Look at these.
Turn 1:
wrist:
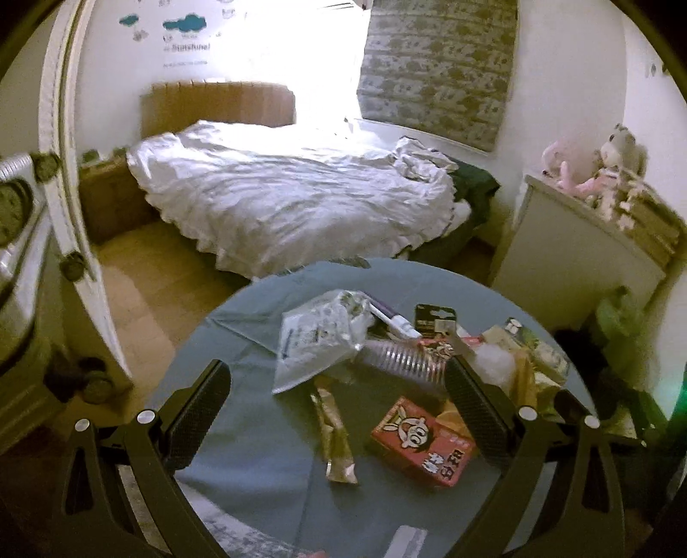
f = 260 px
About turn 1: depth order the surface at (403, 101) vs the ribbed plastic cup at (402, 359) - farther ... The surface at (403, 101)
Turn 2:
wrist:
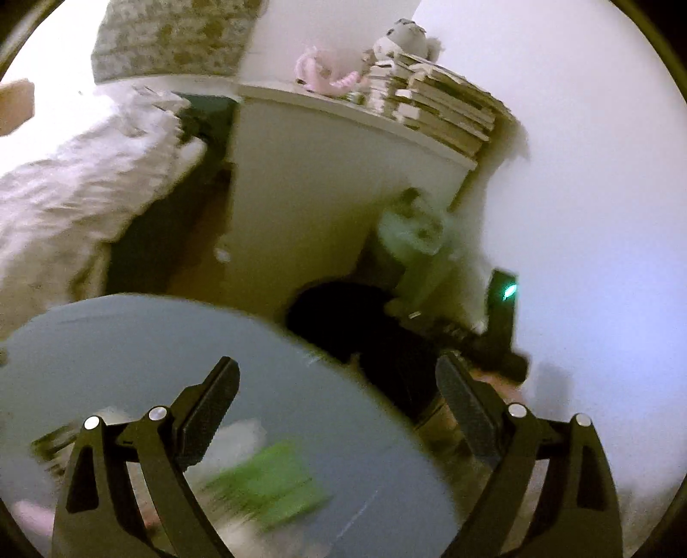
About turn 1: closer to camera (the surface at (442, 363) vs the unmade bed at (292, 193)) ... The surface at (442, 363)
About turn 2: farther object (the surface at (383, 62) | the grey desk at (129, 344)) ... The surface at (383, 62)
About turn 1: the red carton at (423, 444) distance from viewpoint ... 17.7 cm
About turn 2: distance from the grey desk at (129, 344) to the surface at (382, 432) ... 25.9 cm
